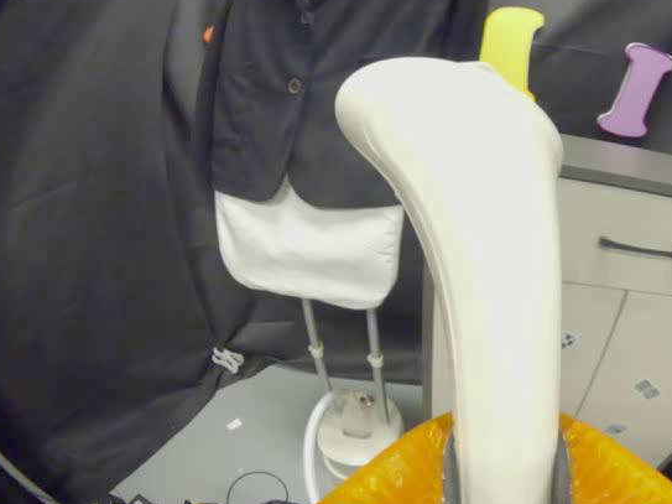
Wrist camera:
- Say which is more distant from the camera: the grey floor at 255,424 or the jacket at 348,52. Tell me briefly.
- The grey floor is farther.
- In this picture, how far from the camera is the dress form at 311,250? Tell me briefly.
- It's about 0.614 meters away.
- Range to the spot at pixel 670,79? Tell me briefly.
- It's roughly 0.677 meters from the lens.
- which is deeper the spot at pixel 619,244 or the spot at pixel 285,379
Tell me briefly.
- The spot at pixel 285,379, by depth.
- Kindly provide the distance between the dress form at 311,250 and the spot at pixel 215,399. Tell me briefly.
- 1.209 meters
- What distance separates the spot at pixel 394,365 from the camera? Tell me briefly.
- That's 1.296 meters.
- How far off is the spot at pixel 319,45 from whoever took this picture? Tell me briefly.
- Depth: 0.520 meters.
